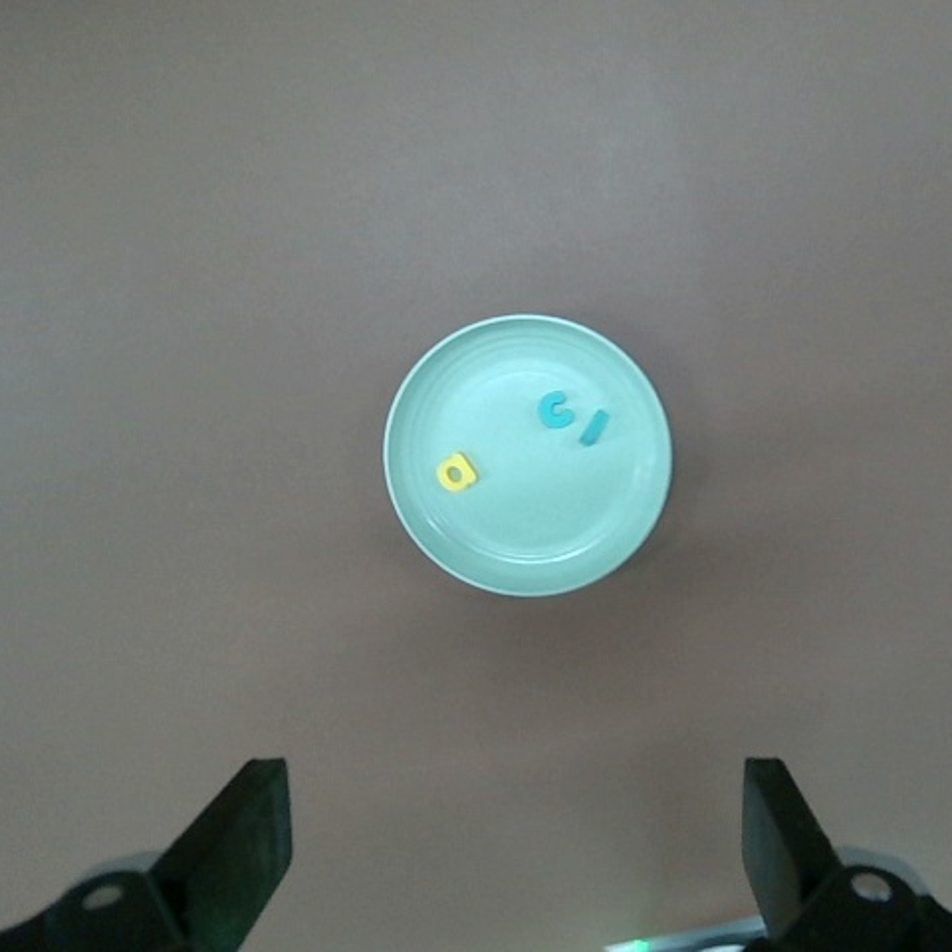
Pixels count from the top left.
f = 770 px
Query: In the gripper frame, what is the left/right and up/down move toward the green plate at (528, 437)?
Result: left 0.02 m; up 0.06 m
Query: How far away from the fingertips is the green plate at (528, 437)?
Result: approximately 0.40 m
